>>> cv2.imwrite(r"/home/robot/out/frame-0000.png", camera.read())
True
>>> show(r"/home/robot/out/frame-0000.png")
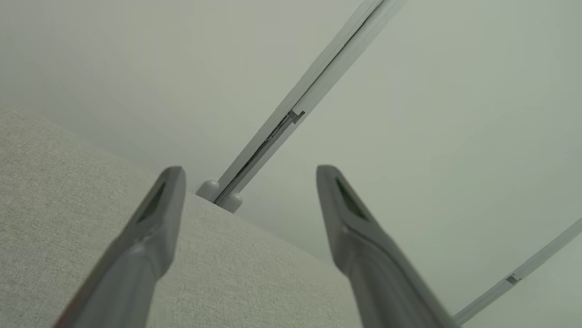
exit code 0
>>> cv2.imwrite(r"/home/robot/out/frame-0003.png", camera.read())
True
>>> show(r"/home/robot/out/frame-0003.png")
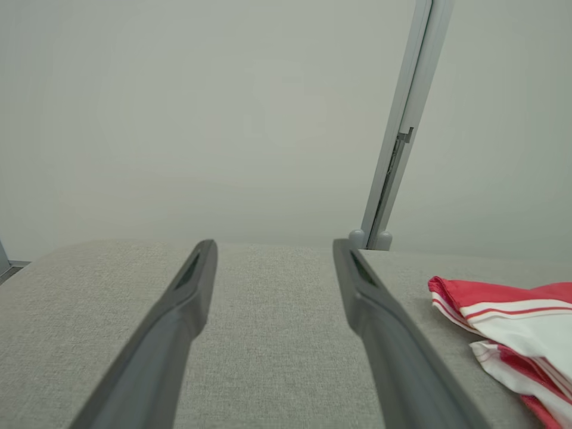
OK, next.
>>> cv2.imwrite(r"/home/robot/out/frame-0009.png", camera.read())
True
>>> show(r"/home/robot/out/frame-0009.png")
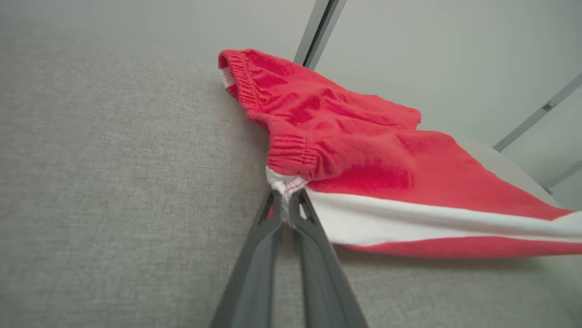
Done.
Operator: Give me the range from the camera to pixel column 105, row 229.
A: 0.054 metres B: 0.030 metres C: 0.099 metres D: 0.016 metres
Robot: C
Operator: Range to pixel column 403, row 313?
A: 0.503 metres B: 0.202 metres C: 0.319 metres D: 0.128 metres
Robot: D
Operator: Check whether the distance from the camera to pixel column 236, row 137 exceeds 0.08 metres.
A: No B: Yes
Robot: B
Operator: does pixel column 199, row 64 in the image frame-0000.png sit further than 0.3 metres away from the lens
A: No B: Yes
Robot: B
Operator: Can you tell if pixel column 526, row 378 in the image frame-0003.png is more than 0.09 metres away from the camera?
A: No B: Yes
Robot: B
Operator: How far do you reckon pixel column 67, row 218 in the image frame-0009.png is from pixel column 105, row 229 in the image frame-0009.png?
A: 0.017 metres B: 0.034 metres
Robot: A
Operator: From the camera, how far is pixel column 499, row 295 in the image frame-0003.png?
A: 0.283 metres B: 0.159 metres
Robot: A
